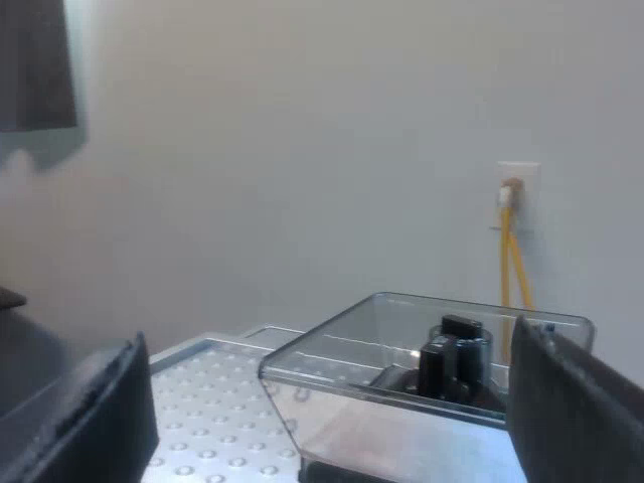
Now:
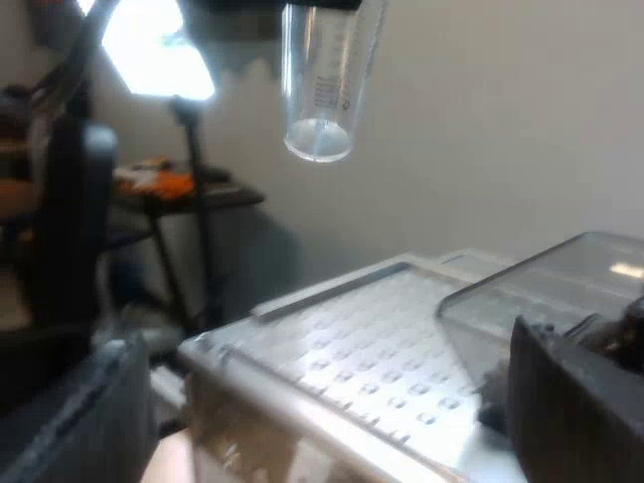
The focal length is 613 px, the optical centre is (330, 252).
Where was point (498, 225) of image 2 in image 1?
[283, 311]
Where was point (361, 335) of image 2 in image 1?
[171, 415]
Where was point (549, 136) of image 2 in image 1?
[322, 226]
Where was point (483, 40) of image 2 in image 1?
[257, 140]
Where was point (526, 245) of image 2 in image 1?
[310, 327]
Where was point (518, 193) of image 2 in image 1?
[299, 279]
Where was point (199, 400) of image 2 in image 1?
out of view
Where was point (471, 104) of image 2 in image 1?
[250, 197]
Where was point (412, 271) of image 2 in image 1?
[214, 349]
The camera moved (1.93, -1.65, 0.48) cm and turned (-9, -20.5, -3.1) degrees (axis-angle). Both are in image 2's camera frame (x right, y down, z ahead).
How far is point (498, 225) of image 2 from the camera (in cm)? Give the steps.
Match in image 1: (283, 311)
Lens distortion: small
With the camera's turn undone = (283, 311) rotated by (9, 20.5, 3.1) degrees = (507, 217)
Shift in x = 507 − 498 = 9 px, too small to triangulate
Depth ≈ 123.5 cm
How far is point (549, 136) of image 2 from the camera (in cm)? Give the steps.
Match in image 1: (322, 226)
Lens distortion: small
With the camera's turn undone = (322, 226) rotated by (9, 20.5, 3.1) degrees = (557, 128)
Shift in x = 557 − 549 = 8 px, too small to triangulate
Depth ≈ 110.7 cm
